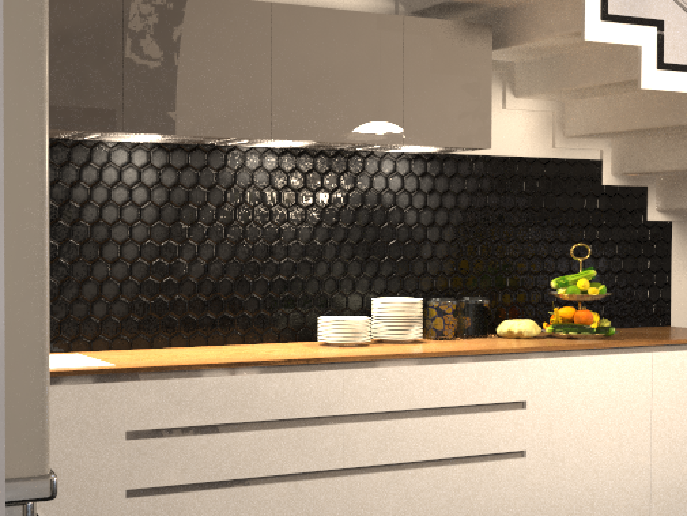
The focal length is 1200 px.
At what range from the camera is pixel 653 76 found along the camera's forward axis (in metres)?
4.90

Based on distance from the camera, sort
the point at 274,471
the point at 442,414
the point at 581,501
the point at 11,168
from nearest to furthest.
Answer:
the point at 11,168
the point at 274,471
the point at 442,414
the point at 581,501

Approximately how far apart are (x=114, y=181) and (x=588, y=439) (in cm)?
225

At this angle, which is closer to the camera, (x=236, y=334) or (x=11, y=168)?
(x=11, y=168)

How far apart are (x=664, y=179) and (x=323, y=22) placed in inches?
85.7

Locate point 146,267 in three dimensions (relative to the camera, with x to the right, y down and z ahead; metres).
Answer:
(-0.79, 0.04, 4.77)

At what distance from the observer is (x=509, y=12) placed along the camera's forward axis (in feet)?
17.1

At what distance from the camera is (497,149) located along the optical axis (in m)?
5.64

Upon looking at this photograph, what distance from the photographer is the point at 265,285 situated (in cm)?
503

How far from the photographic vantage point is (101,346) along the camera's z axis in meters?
4.68

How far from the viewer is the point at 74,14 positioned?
4.25 m

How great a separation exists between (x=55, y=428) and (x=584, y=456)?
2.31m

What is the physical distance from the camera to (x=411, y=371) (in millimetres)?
4691

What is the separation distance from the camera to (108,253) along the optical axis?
15.4 feet

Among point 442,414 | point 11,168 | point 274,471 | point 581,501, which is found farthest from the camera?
point 581,501

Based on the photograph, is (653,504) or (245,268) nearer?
(245,268)

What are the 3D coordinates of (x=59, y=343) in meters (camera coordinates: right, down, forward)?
(-1.10, 0.33, 4.59)

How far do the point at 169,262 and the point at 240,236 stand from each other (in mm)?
330

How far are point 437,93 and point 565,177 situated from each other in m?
1.08

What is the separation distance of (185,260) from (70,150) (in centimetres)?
64

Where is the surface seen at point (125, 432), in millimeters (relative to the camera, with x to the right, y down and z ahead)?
(-754, 603, 4135)

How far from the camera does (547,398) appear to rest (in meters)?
5.03
